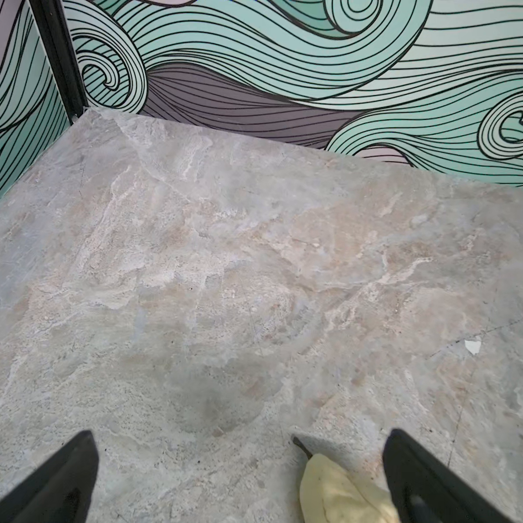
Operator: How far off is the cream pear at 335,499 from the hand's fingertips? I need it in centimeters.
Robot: I estimate 13.7 centimeters.
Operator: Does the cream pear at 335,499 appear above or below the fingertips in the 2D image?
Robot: In the 2D image, the cream pear at 335,499 is below the fingertips.
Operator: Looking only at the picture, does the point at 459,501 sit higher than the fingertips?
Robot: No.
